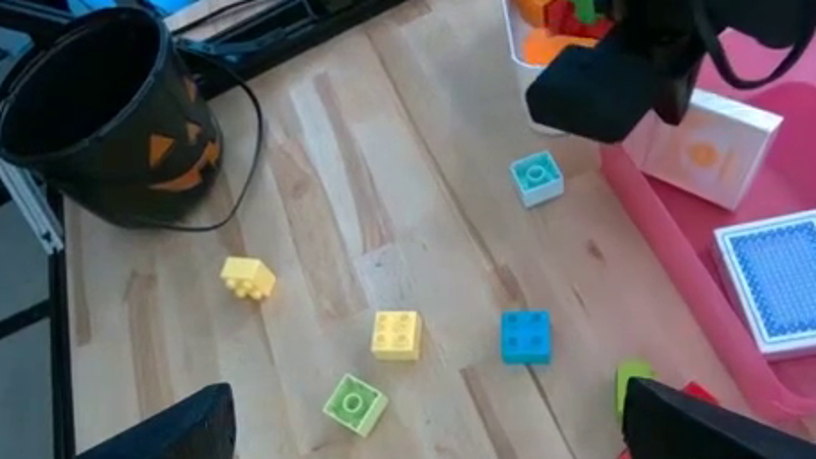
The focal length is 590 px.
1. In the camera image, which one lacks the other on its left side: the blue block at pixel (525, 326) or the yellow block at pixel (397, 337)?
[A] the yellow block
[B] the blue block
[A] the yellow block
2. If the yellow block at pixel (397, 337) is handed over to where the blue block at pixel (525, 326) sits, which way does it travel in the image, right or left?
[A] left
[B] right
[B] right
